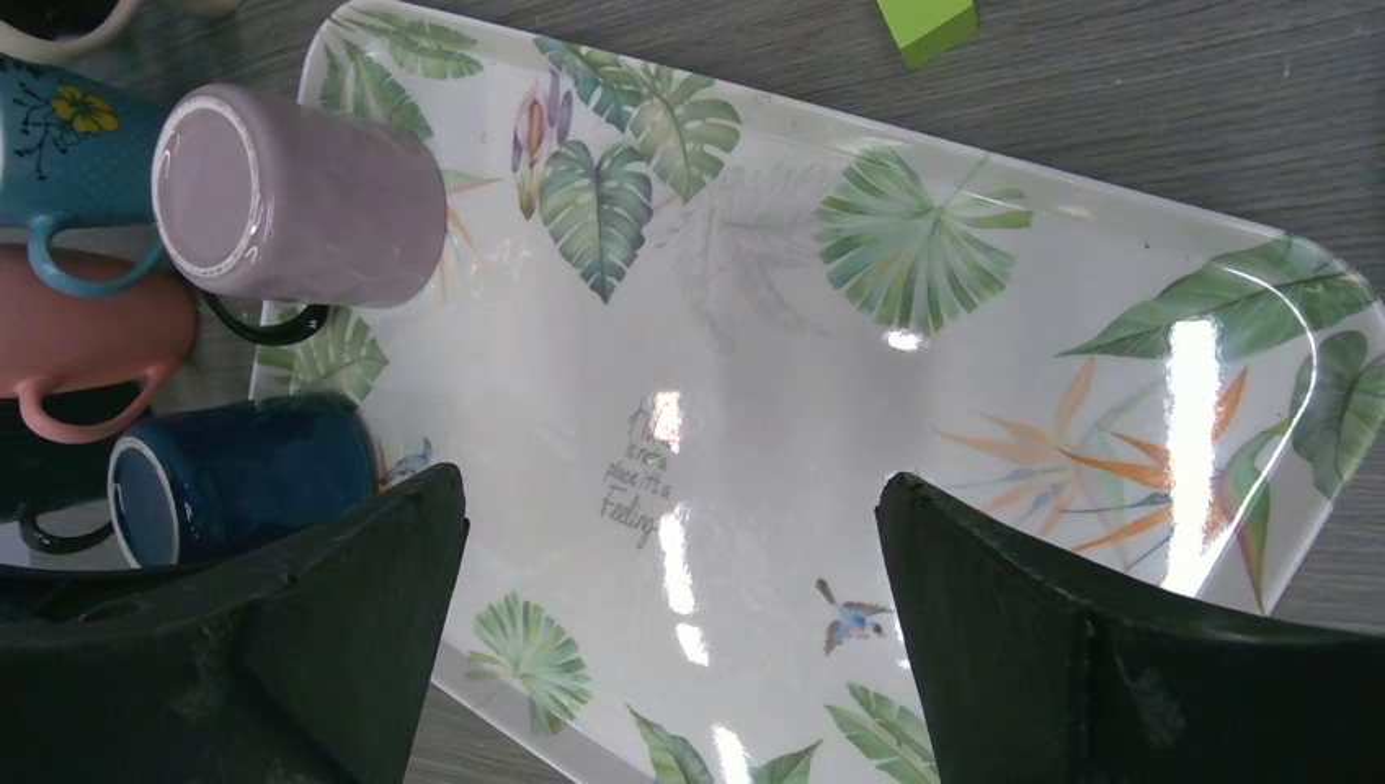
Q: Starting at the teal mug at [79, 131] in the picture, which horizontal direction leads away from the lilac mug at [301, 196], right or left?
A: Left.
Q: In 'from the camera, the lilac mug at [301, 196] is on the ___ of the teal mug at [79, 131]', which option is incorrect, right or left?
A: Left.
